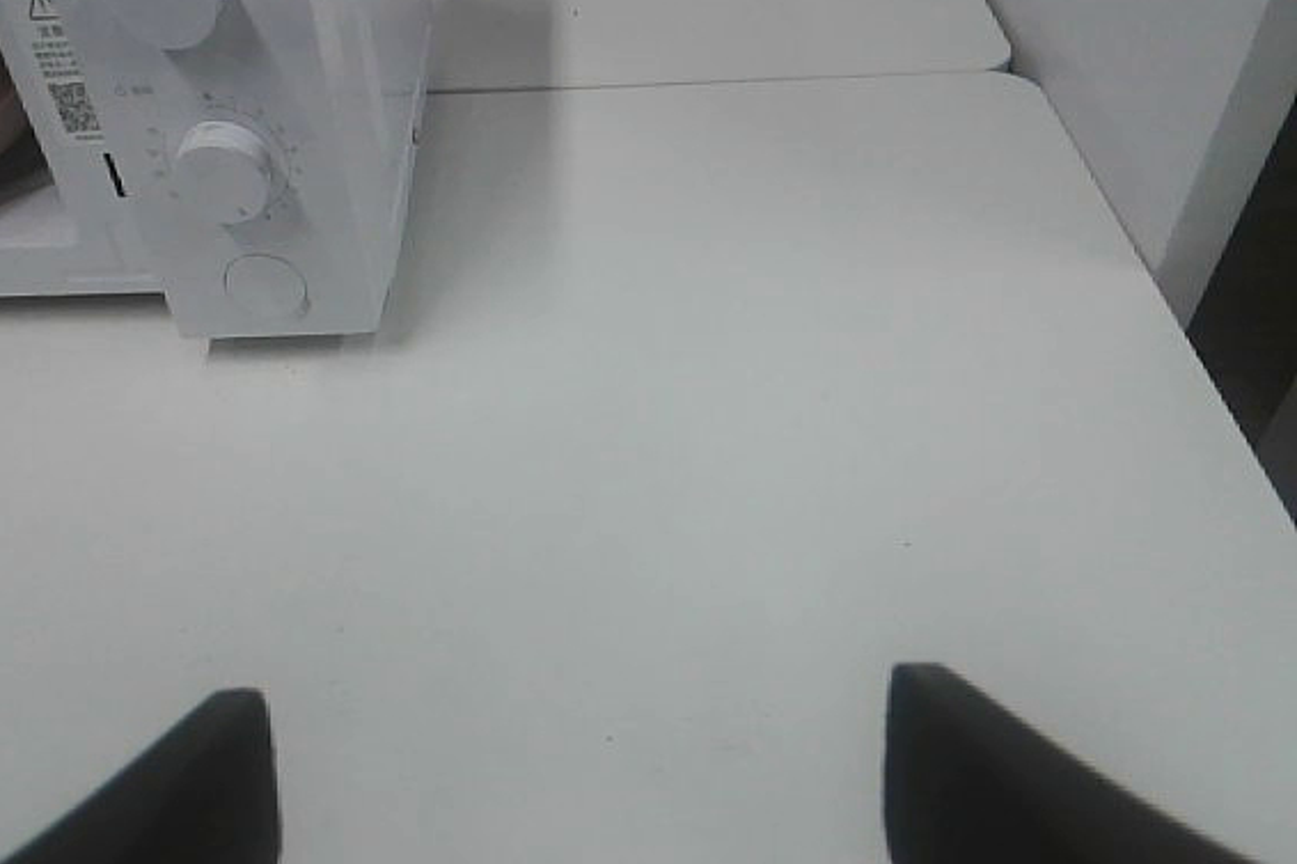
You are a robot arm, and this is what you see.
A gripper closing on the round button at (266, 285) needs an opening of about 3.3 centimeters.
